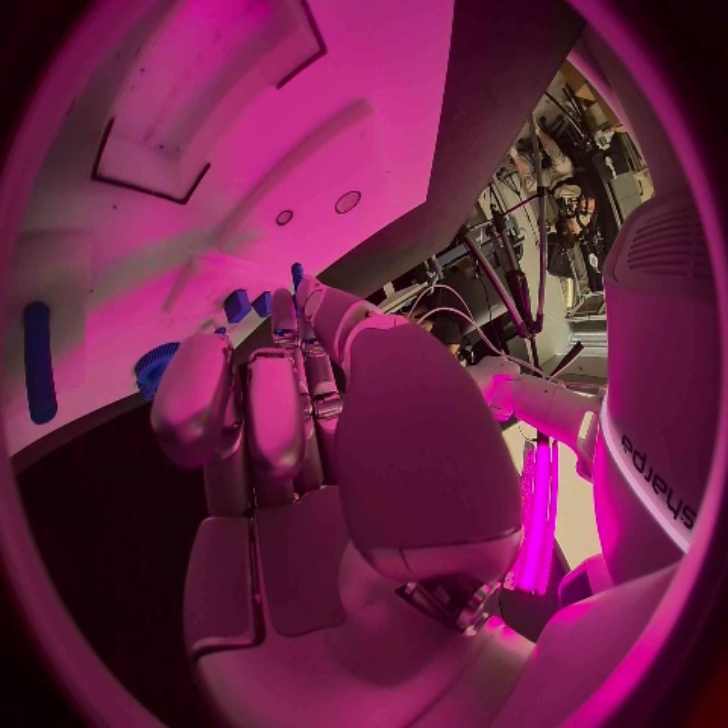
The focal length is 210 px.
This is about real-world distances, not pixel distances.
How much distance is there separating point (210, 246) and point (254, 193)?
4.1 centimetres

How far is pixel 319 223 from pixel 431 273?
1.335 meters

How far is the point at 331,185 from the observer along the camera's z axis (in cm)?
11.8

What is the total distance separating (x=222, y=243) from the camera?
0.106 meters

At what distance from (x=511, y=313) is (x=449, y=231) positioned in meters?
0.336

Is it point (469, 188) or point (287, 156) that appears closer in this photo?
point (287, 156)

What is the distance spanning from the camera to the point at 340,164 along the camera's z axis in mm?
104

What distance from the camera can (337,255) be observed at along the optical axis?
0.234m

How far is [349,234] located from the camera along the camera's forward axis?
0.201 meters

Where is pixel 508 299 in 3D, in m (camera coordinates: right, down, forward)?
(0.482, -0.163, 0.536)

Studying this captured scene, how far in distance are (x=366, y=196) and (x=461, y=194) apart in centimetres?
20.3

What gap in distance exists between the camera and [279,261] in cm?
16.7

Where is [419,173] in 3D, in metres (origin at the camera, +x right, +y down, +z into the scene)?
(0.058, -0.144, 0.156)

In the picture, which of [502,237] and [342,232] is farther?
[502,237]

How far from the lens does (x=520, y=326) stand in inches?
22.02

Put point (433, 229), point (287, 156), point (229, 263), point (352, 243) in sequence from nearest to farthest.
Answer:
1. point (287, 156)
2. point (229, 263)
3. point (352, 243)
4. point (433, 229)

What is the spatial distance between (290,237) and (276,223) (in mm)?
24

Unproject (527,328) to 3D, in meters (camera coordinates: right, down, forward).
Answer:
(0.584, -0.097, 0.559)

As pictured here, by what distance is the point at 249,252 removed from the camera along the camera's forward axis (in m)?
0.131

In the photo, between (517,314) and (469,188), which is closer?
(469,188)

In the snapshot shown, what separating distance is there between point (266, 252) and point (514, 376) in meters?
0.510

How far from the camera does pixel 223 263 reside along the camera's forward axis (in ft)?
0.402

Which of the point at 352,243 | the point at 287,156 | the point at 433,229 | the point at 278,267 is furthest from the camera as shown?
the point at 433,229
